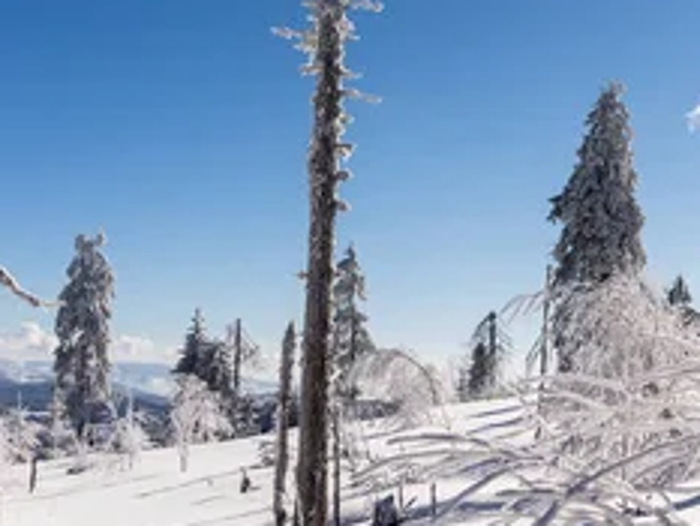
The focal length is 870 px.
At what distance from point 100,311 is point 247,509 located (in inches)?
1058

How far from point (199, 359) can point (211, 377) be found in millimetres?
1431

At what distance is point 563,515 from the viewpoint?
2.36 metres

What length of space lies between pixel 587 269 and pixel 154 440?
152 ft

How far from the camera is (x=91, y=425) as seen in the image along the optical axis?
51782mm

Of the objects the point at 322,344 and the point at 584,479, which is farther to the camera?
the point at 322,344

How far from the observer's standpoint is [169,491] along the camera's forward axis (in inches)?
1232

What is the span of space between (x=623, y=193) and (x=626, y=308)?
14368 millimetres

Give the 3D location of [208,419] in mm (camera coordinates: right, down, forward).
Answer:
(-7310, 8299, 48932)

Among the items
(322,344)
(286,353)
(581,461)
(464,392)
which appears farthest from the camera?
(464,392)

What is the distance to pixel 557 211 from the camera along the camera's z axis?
95.6 ft

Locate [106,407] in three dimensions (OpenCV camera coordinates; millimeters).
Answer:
(-13567, 8099, 52720)

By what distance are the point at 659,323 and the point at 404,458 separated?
13.4 meters

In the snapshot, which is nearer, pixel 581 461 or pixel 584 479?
pixel 584 479

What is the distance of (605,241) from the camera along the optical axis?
27.2 meters

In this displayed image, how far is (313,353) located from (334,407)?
18.8 ft

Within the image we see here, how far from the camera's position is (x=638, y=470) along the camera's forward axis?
236 cm

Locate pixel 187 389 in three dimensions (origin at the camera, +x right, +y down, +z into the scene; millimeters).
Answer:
(-7991, 6320, 46344)

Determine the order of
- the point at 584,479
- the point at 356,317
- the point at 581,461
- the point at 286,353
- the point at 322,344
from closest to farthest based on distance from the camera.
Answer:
the point at 584,479, the point at 581,461, the point at 322,344, the point at 286,353, the point at 356,317

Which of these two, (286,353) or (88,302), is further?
(88,302)

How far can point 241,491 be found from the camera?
29.3m

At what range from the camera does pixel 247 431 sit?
60028 mm

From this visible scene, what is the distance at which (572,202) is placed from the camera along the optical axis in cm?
2816
